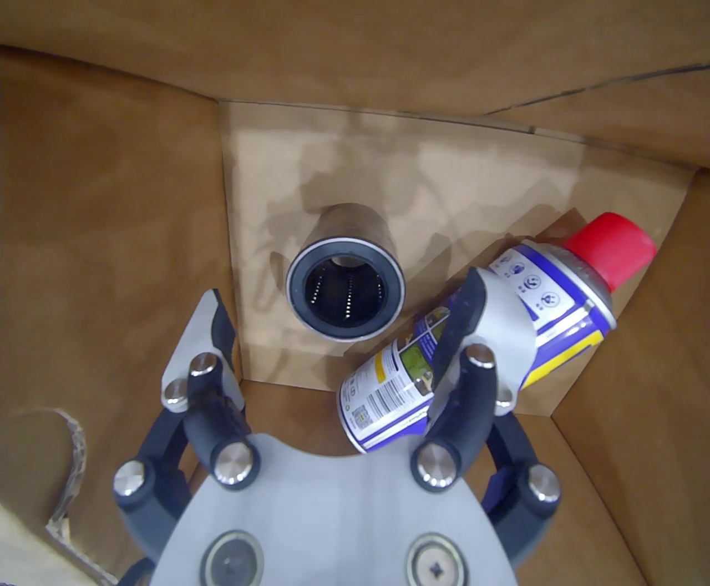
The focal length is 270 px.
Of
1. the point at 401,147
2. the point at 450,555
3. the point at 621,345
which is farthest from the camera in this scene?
the point at 621,345

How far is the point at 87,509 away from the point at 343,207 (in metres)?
0.173

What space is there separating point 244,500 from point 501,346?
0.237 ft

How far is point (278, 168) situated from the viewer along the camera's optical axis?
157 mm

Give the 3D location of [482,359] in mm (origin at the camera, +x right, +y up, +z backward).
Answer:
(37, -20, -70)

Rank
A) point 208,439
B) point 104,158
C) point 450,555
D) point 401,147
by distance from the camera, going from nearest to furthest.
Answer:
point 450,555 < point 208,439 < point 104,158 < point 401,147

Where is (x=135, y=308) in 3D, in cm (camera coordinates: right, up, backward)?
(-8.8, -1.1, -10.9)

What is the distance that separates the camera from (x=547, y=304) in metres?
0.115

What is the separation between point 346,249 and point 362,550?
8.5 centimetres

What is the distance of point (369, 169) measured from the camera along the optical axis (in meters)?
0.152

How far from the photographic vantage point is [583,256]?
121 mm

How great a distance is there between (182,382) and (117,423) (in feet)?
0.187

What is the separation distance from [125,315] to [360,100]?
13.9 centimetres

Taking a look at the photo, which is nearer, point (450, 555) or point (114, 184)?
point (450, 555)

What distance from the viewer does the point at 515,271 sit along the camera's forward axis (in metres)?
0.128

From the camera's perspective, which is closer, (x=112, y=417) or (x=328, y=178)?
(x=112, y=417)

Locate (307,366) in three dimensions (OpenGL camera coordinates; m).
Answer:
(-0.032, -0.071, -0.226)

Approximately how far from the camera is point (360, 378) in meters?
0.178

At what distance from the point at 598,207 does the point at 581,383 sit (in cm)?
14.7

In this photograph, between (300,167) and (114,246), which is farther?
(300,167)

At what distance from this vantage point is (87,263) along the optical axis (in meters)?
0.086

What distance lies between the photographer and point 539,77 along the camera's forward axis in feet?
0.214

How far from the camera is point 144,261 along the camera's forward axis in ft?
0.366
